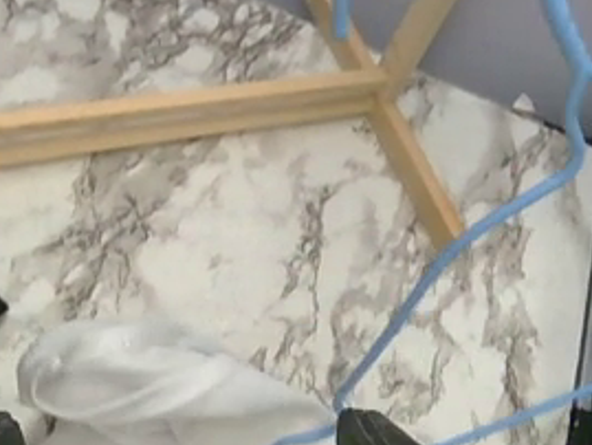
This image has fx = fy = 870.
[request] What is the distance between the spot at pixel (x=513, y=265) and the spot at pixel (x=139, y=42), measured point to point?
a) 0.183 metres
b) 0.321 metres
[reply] b
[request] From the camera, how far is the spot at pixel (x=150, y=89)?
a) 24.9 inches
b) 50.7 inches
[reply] a
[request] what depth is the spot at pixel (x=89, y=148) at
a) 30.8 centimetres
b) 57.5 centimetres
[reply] b
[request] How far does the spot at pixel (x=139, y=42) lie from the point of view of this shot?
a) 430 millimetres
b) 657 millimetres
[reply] b
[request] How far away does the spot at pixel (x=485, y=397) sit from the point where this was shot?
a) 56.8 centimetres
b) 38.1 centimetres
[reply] a
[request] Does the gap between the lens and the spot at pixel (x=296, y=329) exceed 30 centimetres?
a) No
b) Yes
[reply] b
